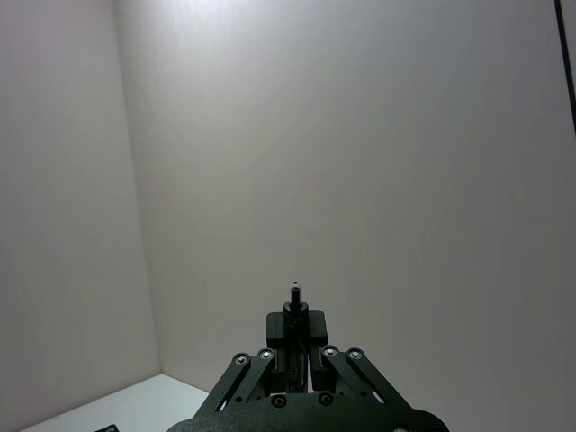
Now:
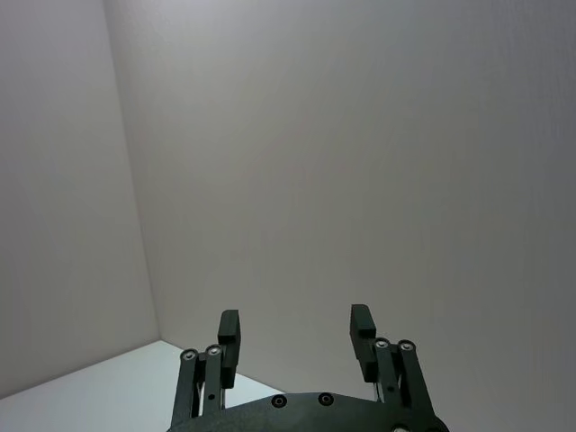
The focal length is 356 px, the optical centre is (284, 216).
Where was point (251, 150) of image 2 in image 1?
[253, 214]
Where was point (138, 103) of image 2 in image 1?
[148, 160]
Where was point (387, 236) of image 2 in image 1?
[365, 294]
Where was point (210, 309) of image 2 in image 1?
[211, 346]
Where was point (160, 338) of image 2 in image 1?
[162, 372]
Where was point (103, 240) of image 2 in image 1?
[113, 282]
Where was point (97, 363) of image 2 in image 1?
[103, 396]
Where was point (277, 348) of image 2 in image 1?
hidden
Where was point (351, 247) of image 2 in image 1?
[337, 301]
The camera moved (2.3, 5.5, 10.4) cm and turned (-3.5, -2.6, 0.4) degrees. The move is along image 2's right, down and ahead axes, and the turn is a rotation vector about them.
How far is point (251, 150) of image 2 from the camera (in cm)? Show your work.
Match in image 1: (253, 214)
Lens distortion: small
Corrected for the turn = (253, 214) rotated by (3.5, 2.6, -0.4) degrees = (269, 192)
Disparity in y = 192 - 150 = 42 px
Pixels from centre = 192 - 216 = -24 px
Depth = (focal length * move down - pixels from centre * move ahead) / disparity = (356 * 5.5 - (-24) * 10.4) / 42 = (1958 - (-249.6)) / 42 = 2207.6 / 42 = 52.6 cm
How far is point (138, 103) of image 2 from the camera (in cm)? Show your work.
Match in image 1: (148, 160)
Lens distortion: small
Corrected for the turn = (148, 160) rotated by (3.5, 2.6, -0.4) degrees = (164, 139)
Disparity in y = 139 - 103 = 36 px
Pixels from centre = 139 - 216 = -77 px
Depth = (focal length * move down - pixels from centre * move ahead) / disparity = (356 * 5.5 - (-77) * 10.4) / 36 = (1958 - (-800.8)) / 36 = 2758.8 / 36 = 76.6 cm
